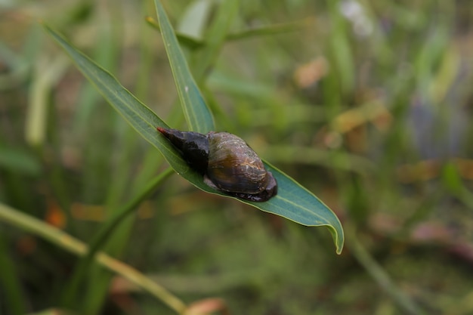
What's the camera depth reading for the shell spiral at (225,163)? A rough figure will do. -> 250 mm.
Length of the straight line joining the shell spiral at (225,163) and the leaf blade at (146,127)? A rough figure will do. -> 34 mm.
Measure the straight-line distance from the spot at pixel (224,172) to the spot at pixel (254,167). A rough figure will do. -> 11 mm.
